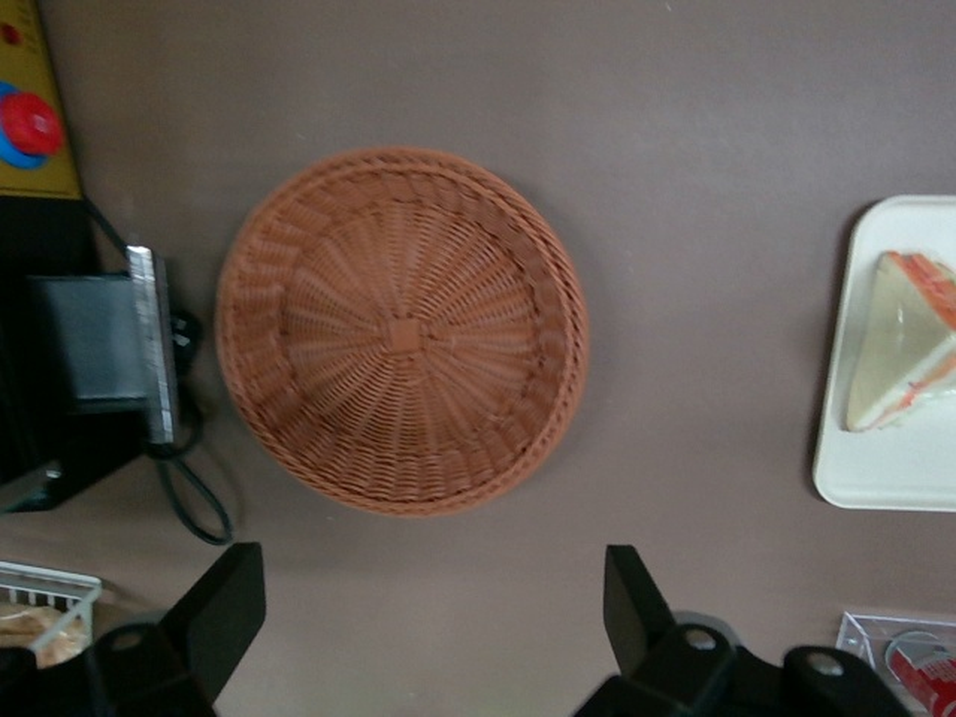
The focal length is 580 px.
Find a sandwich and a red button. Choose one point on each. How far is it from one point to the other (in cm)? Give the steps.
Sandwich: at (896, 360), depth ≈ 44.1 cm
Red button: at (30, 126), depth ≈ 41.1 cm
Gap across the image ≈ 66.0 cm
Depth gap = 44.1 - 41.1 = 3.0 cm
Distance = √(gap across the image² + depth gap²) = √(66.0² + 3.0²) = 66.1 cm
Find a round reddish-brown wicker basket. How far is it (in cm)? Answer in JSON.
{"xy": [401, 330], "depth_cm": 48.8}
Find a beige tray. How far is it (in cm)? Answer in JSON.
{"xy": [896, 471], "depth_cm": 50.7}
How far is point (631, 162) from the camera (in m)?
0.46
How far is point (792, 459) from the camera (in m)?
0.51
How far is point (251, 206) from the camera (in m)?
0.48
